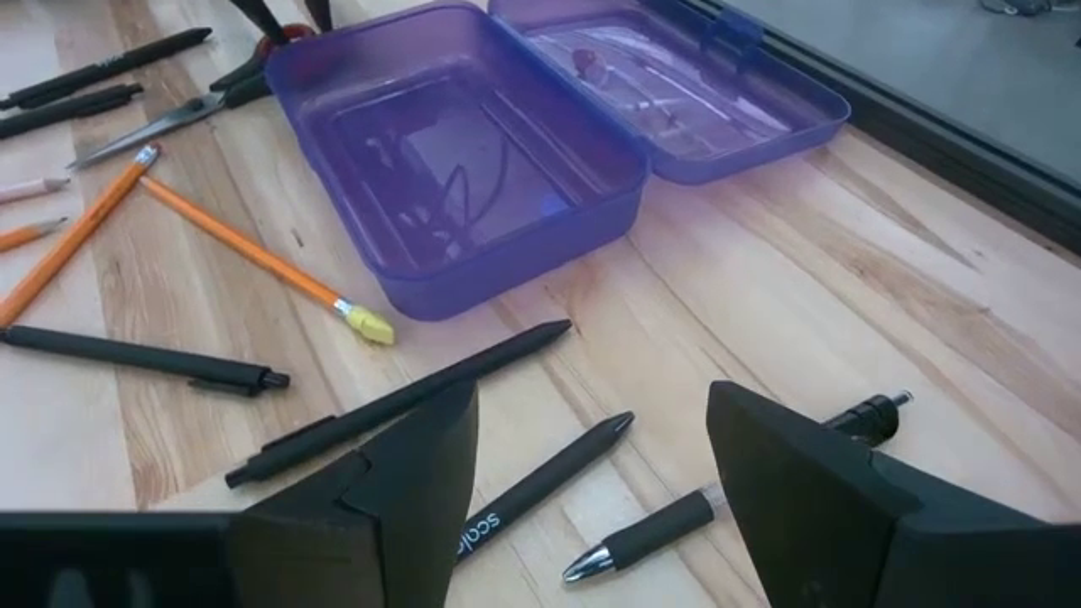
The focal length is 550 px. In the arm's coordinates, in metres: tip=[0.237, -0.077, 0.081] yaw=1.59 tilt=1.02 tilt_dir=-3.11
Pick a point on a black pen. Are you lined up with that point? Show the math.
Black pen: pixel (564, 465)
Going straight down, the gripper lands at: (581, 540)
Error right in the picture ≈ -0.006 m
Error up in the picture ≈ 0.025 m
Picture right, in the arm's axes = (cos(yaw), sin(yaw)) = (cos(1.59), sin(1.59)) = (-0.019, 1.000)
Picture up, in the arm's axes = (-sin(yaw), cos(yaw)) = (-1.000, -0.019)
Move = error right · picture right + error up · picture up = -0.006 · (-0.019, 1.000) + 0.025 · (-1.000, -0.019) = (-0.025, -0.006) m
Target = tip + move = (0.237, -0.077) + (-0.025, -0.006) = (0.212, -0.083) m
Length of the move = √((-0.025)² + (-0.006)²) = 0.026 m
Lined up (within 0.02 m)? 0.026 ≥ 0.02, so no
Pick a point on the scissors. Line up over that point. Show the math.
Scissors: pixel (242, 86)
Going straight down, the gripper lands at: (581, 540)
Error right in the picture ≈ -0.211 m
Error up in the picture ≈ 0.279 m
Picture right, in the arm's axes = (cos(yaw), sin(yaw)) = (cos(1.59), sin(1.59)) = (-0.019, 1.000)
Picture up, in the arm's axes = (-sin(yaw), cos(yaw)) = (-1.000, -0.019)
Move = error right · picture right + error up · picture up = -0.211 · (-0.019, 1.000) + 0.279 · (-1.000, -0.019) = (-0.275, -0.216) m
Target = tip + move = (0.237, -0.077) + (-0.275, -0.216) = (-0.038, -0.293) m
Length of the move = √((-0.275)² + (-0.216)²) = 0.350 m
Already lined up (within 0.02 m)? 0.350 ≥ 0.02, so no
